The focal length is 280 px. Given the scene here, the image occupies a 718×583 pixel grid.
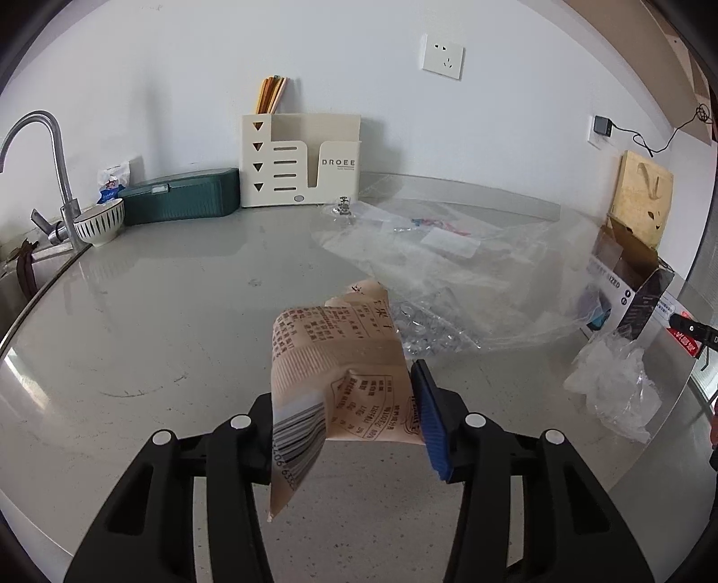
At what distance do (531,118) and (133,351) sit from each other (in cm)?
86.1

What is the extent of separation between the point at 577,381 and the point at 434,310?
5.85 inches

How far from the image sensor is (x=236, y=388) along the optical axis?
160 millimetres

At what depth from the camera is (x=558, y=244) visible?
0.839 feet

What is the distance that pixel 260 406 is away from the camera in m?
0.08

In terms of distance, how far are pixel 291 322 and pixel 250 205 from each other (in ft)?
1.38

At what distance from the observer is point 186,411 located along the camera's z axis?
5.44 inches

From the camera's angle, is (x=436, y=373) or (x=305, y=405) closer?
(x=305, y=405)

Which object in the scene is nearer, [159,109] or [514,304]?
[514,304]

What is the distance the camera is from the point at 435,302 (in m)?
0.25

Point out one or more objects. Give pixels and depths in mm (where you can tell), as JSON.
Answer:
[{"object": "blister sheet", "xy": [422, 332], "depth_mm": 219}, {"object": "crumpled plastic wad", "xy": [615, 386]}, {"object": "large clear plastic bag", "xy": [449, 256]}, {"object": "grey counter", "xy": [157, 323], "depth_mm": 198}, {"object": "crumpled tan wrapper", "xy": [341, 372], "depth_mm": 83}]

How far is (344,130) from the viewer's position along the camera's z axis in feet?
1.41

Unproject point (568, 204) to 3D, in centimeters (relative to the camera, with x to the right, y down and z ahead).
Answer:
(66.9, -30.0, 65.5)

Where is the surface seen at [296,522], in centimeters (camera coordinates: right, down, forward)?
(-2.9, 10.7, 9.7)

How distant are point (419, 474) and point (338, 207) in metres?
0.33

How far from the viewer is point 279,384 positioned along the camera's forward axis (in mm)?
81

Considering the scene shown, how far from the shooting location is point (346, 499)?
0.362 ft
